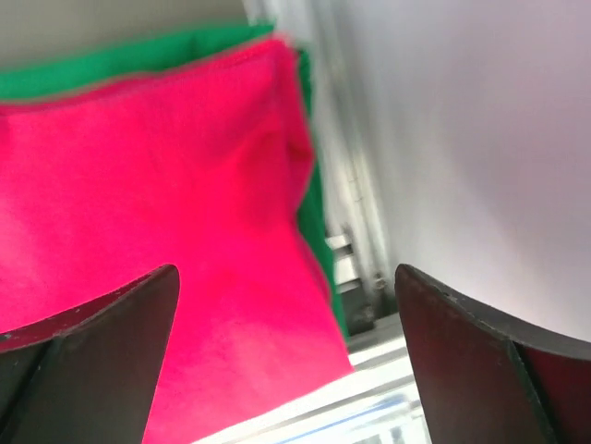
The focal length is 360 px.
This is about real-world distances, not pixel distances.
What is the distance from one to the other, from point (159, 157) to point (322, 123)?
95 millimetres

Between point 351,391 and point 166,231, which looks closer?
point 166,231

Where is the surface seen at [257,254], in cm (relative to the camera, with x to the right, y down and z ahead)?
(-2.2, 1.7, 20.5)

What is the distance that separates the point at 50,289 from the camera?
7.55 inches

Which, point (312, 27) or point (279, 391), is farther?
point (279, 391)

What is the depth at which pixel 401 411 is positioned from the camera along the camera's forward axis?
0.311 m

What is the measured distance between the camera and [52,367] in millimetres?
71

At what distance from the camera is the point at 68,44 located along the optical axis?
18.2 cm

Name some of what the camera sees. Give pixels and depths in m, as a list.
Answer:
- green t-shirt (138, 55): 0.184 m

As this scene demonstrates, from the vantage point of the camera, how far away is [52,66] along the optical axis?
0.181m

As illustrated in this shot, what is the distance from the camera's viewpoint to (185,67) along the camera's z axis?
6.77 inches

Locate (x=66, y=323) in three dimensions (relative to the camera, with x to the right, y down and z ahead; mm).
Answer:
(-55, 23, 86)

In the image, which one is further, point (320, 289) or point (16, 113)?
point (320, 289)

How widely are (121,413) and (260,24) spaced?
0.187 metres

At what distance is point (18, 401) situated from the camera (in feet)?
0.205

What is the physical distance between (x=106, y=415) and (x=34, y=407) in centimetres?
3.0

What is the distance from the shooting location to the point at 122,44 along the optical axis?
7.25 inches

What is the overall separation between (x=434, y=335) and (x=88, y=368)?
0.311ft
